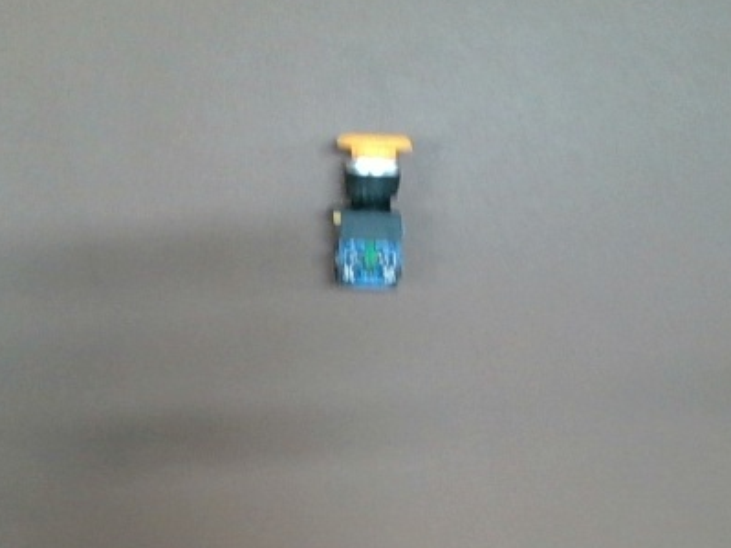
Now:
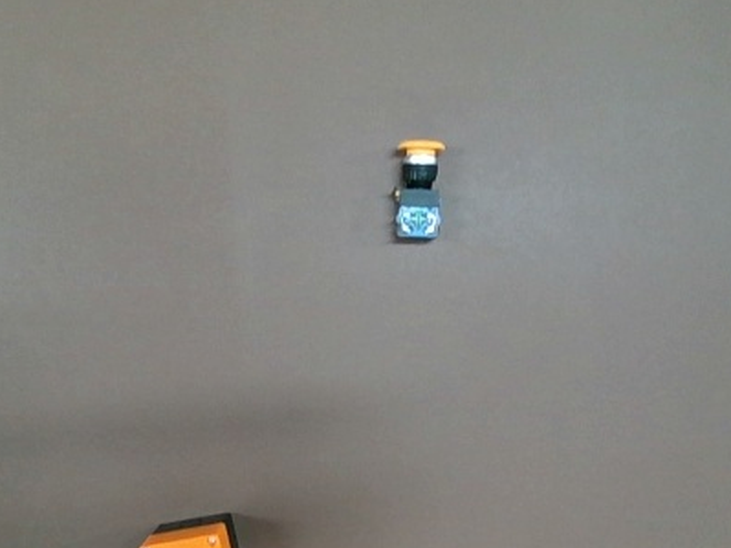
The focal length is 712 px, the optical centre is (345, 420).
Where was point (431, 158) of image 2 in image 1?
[389, 163]
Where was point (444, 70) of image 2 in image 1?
[413, 11]
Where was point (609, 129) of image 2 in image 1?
[664, 113]
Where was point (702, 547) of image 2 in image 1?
out of view
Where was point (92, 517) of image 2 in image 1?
out of view
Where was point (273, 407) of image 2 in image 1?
[163, 515]
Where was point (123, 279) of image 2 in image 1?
out of view
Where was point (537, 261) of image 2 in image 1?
[545, 311]
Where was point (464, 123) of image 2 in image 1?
[443, 100]
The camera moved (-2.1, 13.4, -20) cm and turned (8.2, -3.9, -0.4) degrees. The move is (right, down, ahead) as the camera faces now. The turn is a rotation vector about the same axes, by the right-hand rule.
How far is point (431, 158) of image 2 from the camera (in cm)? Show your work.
Match in image 1: (389, 163)
Lens distortion: small
Corrected for the turn = (389, 163) rotated by (-8.2, 3.9, 0.4) degrees = (437, 272)
Disparity in y = 272 - 158 = 114 px
Pixels from centre = 272 - 420 = -148 px
Depth = (focal length * move down - pixels from centre * move ahead) / disparity = (712 * 13.4 - (-148) * (-20)) / 114 = (9540.8 - 2960) / 114 = 6580.8 / 114 = 57.7 cm
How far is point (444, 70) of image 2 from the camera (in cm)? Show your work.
Match in image 1: (413, 11)
Lens distortion: small
Corrected for the turn = (413, 11) rotated by (-8.2, 3.9, 0.4) degrees = (458, 135)
Disparity in y = 135 - 70 = 65 px
Pixels from centre = 135 - 420 = -285 px
Depth = (focal length * move down - pixels from centre * move ahead) / disparity = (712 * 13.4 - (-285) * (-20)) / 65 = (9540.8 - 5700) / 65 = 3840.8 / 65 = 59.1 cm
